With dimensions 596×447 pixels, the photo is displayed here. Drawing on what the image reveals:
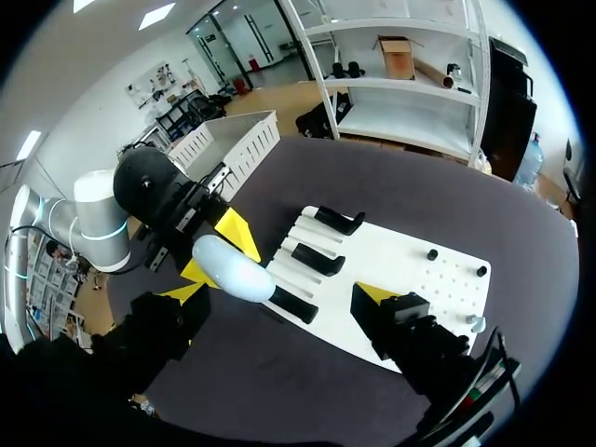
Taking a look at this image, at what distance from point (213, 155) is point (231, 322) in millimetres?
488

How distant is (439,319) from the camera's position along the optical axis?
0.481 feet

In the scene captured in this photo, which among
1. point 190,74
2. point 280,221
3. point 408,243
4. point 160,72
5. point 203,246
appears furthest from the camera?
point 190,74

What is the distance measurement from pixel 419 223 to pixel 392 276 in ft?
0.292

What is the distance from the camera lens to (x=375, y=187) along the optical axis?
28.7 cm

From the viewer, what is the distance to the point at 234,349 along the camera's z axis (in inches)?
8.57

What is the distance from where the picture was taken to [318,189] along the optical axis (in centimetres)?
32.7

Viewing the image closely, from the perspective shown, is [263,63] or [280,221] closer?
[280,221]

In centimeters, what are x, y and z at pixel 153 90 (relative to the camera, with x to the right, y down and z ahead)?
(-265.7, -252.9, 263.3)

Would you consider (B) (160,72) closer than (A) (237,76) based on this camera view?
Yes

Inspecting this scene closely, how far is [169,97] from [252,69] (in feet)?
6.154

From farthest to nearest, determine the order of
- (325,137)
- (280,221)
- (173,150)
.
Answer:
1. (325,137)
2. (173,150)
3. (280,221)

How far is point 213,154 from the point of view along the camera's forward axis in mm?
570

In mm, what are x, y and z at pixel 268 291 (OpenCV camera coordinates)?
(-11, 45, 113)

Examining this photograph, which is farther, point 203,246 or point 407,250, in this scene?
point 407,250

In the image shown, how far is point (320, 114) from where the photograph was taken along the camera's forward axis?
1.606 metres

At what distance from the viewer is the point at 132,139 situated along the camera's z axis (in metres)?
2.751

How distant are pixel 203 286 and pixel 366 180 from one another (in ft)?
0.938

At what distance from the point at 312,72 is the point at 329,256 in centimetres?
373.0

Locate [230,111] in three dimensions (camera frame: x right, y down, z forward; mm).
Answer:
(-1061, -2013, 3243)

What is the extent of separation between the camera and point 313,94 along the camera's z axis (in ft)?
7.947

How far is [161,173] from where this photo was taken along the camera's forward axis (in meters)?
0.161

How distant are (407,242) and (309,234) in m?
0.135
